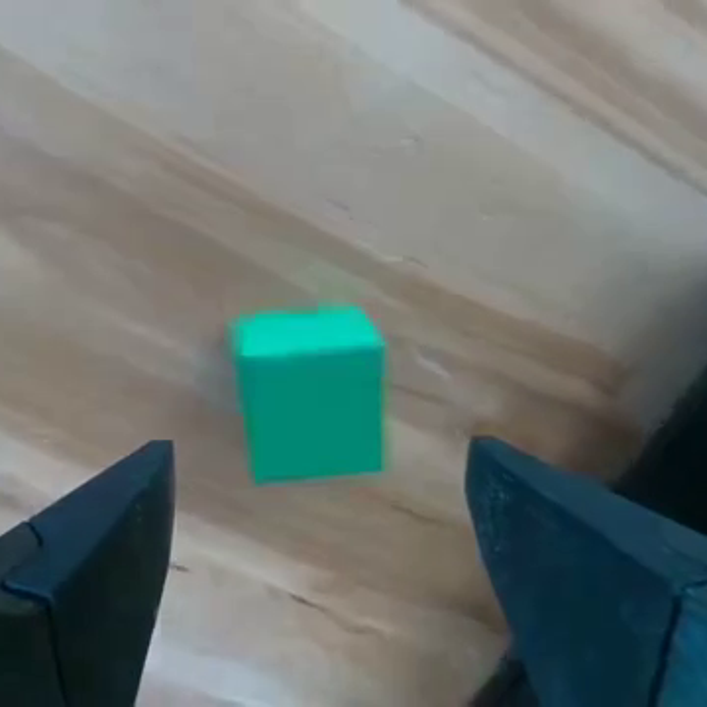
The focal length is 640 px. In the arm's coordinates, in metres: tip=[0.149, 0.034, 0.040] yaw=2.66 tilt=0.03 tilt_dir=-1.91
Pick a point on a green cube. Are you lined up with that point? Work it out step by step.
Green cube: at (309, 354)
Spot straight below the gripper: (315, 398)
Offset right in the picture ≈ -0.001 m
Offset up in the picture ≈ 0.010 m
Picture right, in the arm's axes = (cos(yaw), sin(yaw)) = (cos(2.66), sin(2.66)) = (-0.886, 0.463)
Picture up, in the arm's axes = (-sin(yaw), cos(yaw)) = (-0.463, -0.886)
Move = offset right × picture right + offset up × picture up = -0.001 × (-0.886, 0.463) + 0.010 × (-0.463, -0.886) = (-0.004, -0.009) m
Target = tip + move = (0.149, 0.034) + (-0.004, -0.009) = (0.145, 0.025) m
Distance to move = √((-0.004)² + (-0.009)²) = 0.010 m
Lined up (within 0.02 m)? 0.010 < 0.02, so yes
